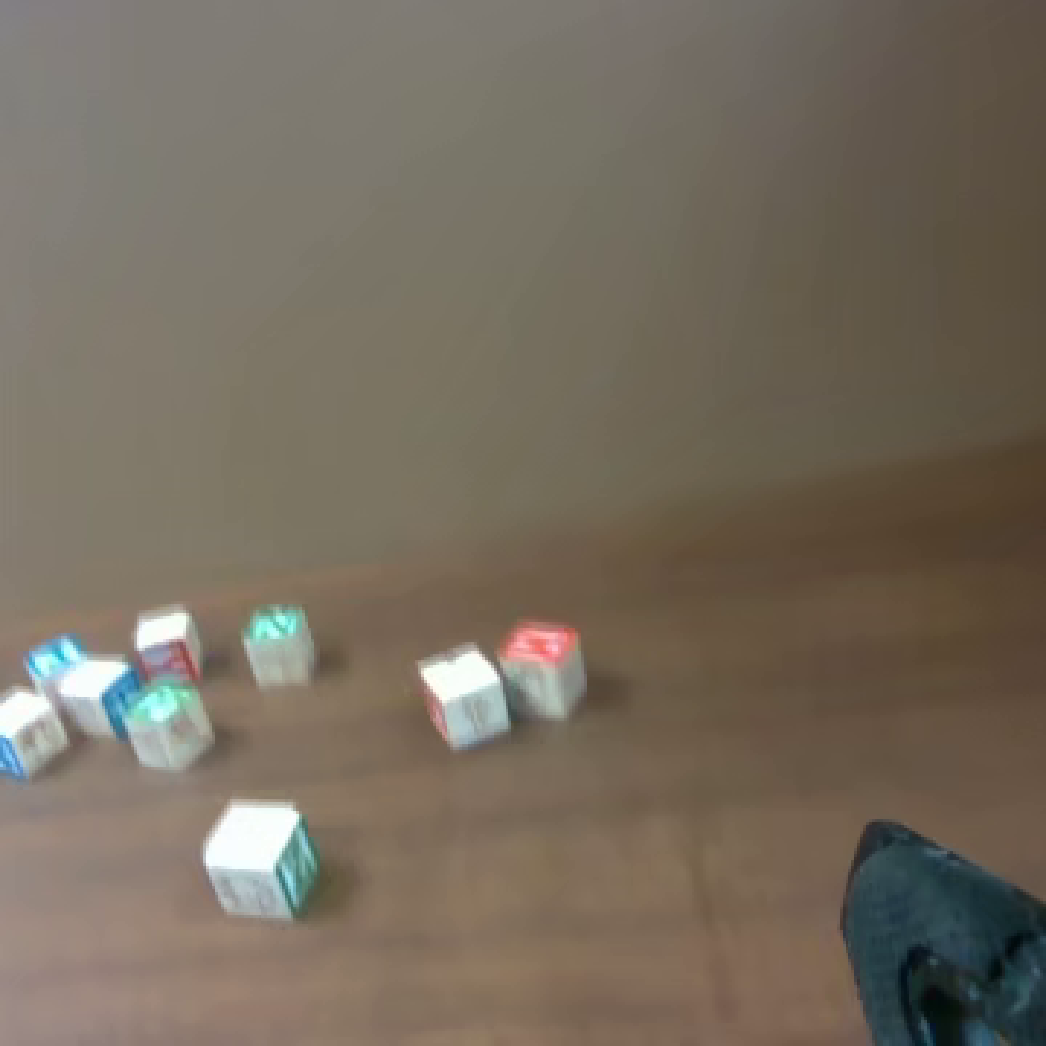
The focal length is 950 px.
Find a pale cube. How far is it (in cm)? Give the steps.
Pixel: (538, 655)
Edges: (543, 623), (543, 716)
Apparent size = 716 - 623 = 93 px
True size ~ 4.4 cm
Depth = focal length * true size / apparent size = 950 * 4.4 / 93 = 44.9 cm
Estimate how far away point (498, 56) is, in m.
0.522
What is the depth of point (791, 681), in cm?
42.7
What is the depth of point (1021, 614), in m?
0.433
